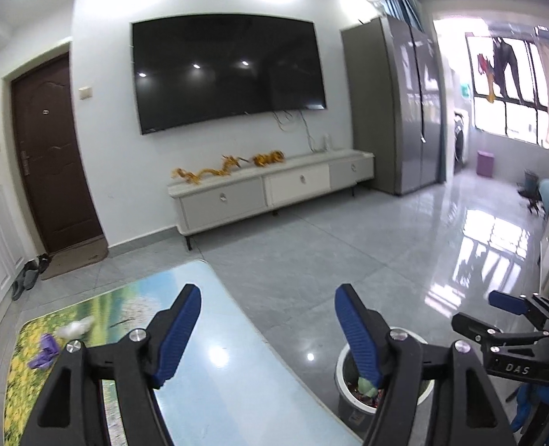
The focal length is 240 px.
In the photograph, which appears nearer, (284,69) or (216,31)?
(216,31)

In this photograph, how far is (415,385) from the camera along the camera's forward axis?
50 millimetres

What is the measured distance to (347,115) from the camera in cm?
219.1

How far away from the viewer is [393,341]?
0.070m

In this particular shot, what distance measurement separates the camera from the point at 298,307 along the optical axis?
39.42 inches

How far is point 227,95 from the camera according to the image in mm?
1543

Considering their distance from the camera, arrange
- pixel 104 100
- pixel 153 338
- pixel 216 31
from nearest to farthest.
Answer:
1. pixel 153 338
2. pixel 104 100
3. pixel 216 31

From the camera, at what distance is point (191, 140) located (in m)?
1.585

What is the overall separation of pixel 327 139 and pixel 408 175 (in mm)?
861

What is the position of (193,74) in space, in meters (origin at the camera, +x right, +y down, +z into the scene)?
(-0.555, -1.035, 1.367)

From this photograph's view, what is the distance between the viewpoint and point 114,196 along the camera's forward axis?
1449 millimetres

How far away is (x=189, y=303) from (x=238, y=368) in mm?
252

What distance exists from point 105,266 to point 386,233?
2.017 meters

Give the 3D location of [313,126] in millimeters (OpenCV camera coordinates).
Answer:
(364, -885, 2046)

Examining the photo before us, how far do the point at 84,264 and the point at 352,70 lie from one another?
301.2cm

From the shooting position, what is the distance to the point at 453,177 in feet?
8.495

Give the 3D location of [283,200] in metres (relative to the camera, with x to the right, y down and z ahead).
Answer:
(0.066, -0.167, 1.805)

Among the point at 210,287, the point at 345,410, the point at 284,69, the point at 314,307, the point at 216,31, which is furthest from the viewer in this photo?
the point at 284,69

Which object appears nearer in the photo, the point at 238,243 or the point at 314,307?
the point at 314,307

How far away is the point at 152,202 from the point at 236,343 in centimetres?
155.9

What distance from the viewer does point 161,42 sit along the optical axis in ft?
3.800

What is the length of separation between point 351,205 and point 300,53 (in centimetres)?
140.7

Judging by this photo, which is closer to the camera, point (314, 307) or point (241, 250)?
point (314, 307)
